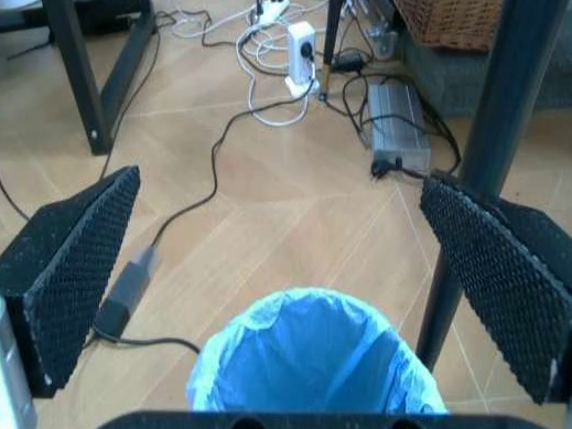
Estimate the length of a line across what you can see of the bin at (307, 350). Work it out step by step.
Real size ≈ 22.1 cm
Edge pixels: (202, 349), (412, 351)
Size in the image = √((412 − 202)² + (351 − 349)²) = 210 px
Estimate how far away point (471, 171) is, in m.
0.381
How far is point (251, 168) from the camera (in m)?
0.992
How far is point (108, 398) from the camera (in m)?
0.634
